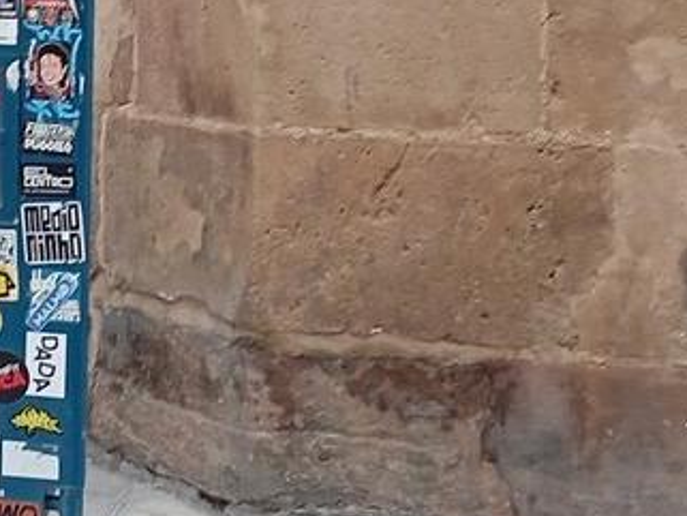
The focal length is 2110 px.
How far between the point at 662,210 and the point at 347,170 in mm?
825

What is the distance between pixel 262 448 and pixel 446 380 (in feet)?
1.78

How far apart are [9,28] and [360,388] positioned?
70.7 inches

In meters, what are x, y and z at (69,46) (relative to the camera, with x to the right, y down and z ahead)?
(-0.57, -0.45, 4.40)

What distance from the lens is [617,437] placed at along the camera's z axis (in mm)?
5706

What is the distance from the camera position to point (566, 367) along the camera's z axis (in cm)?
570

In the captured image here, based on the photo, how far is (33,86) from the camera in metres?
4.41

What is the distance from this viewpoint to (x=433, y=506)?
5.80m

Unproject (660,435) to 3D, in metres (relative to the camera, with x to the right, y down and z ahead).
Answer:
(0.82, 0.46, 5.69)

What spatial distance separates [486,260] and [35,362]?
5.16 feet

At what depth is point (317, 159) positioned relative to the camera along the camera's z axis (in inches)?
225

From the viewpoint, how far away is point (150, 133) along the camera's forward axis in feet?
19.8

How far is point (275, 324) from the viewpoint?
228 inches

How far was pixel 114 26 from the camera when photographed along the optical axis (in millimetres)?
6170

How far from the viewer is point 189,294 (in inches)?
235

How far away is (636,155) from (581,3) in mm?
421

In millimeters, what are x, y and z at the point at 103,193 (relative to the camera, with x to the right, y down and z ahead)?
(-712, -190, 6242)

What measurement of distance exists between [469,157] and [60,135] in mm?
1532
